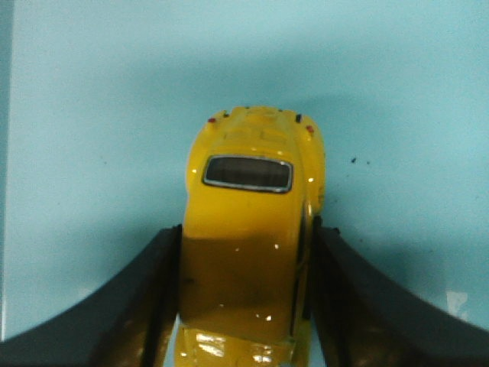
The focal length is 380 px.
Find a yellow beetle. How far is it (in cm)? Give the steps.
Pixel: (255, 181)
Edges: (245, 340), (260, 106)
Size in the image = √((260 − 245)² + (340 − 106)²) = 234 px
True size ≈ 7.1 cm
Distance from the camera = focal length × true size / size in the image = 380 × 7.1 / 234 = 11.5 cm
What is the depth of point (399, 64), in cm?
16.2
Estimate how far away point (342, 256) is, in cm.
9.5
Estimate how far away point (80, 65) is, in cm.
17.8
